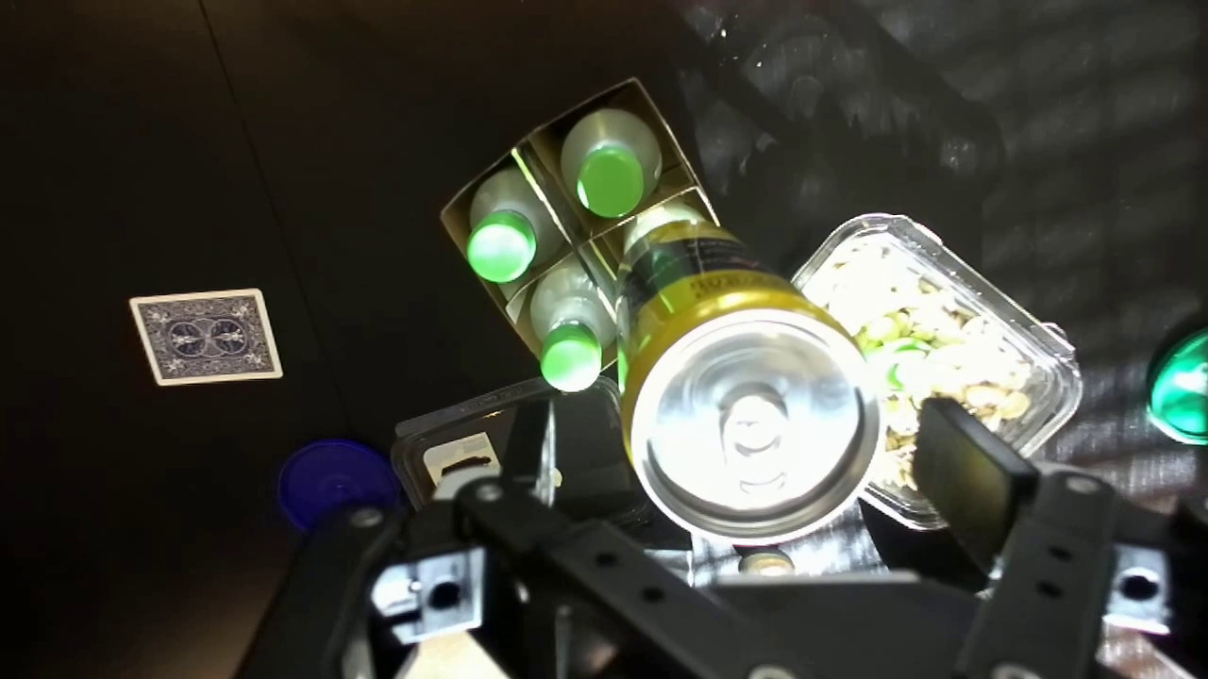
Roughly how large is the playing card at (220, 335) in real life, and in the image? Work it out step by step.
Real span ≈ 9.1 cm
Opposite edges: (142, 341), (271, 332)
Span in pixels = √((271 - 142)² + (341 - 332)²) = 129 px
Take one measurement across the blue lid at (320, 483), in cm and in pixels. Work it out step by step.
Real span ≈ 9.0 cm
Opposite edges: (277, 496), (389, 464)
Span in pixels = √((389 - 277)² + (496 - 464)²) = 116 px
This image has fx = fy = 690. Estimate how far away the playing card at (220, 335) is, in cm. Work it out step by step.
Distance = focal length × real span / span in pixels = 690 × 9.1 / 129 = 48.7 cm
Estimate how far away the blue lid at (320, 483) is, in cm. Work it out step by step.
Distance = focal length × real span / span in pixels = 690 × 9.0 / 116 = 53.5 cm
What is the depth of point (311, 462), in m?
0.50
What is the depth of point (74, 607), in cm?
56.5
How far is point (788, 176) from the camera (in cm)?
42.9
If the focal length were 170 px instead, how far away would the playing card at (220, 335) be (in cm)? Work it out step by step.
Distance = focal length × real span / span in pixels = 170 × 9.1 / 129 = 12.0 cm
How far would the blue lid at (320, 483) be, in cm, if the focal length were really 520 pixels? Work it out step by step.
Distance = focal length × real span / span in pixels = 520 × 9.0 / 116 = 40.3 cm
